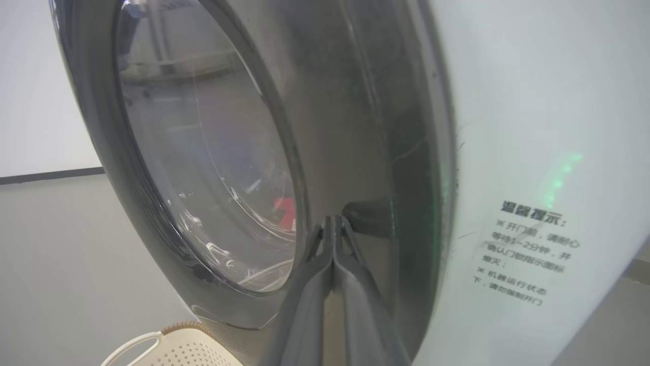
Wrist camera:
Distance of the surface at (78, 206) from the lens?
About 1047 mm.
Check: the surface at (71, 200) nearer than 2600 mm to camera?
Yes.
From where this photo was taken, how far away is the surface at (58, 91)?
About 1095 mm.
